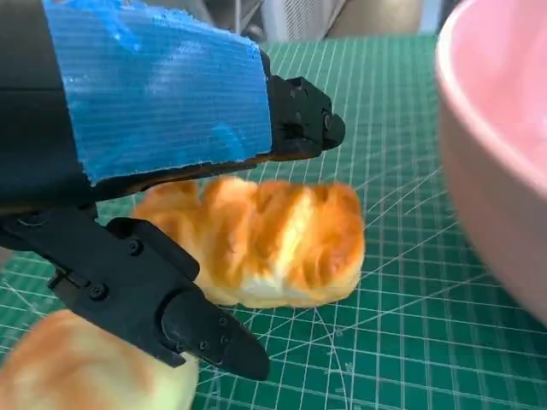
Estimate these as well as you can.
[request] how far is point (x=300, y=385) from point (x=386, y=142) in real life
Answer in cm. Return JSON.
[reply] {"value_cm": 15.9}
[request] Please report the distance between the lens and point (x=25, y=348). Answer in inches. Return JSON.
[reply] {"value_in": 4.6}
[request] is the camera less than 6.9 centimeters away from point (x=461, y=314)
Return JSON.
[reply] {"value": false}
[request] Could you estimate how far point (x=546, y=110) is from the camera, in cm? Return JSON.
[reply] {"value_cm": 18.2}
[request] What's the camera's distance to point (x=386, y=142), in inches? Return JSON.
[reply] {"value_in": 8.8}
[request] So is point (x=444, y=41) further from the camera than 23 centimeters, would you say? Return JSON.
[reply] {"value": false}
